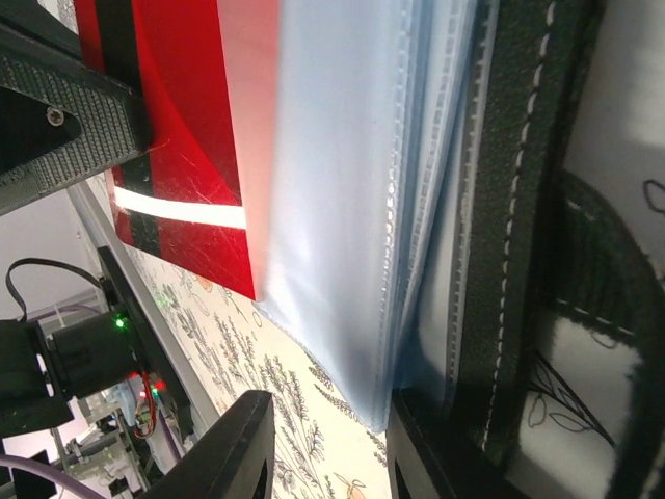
Q: Is distance camera to the point at [275, 202] smaller than 4 cm? Reply YES or NO.
A: NO
Q: In this picture, how far from the camera is the point at [418, 252]?
A: 7.4 cm
Q: In this picture, how far from the camera is the point at [534, 284]?
A: 6.2 cm
Q: I wonder if the point at [614, 242] is further away from the camera than the point at [152, 359]. Reply YES or NO.
A: NO
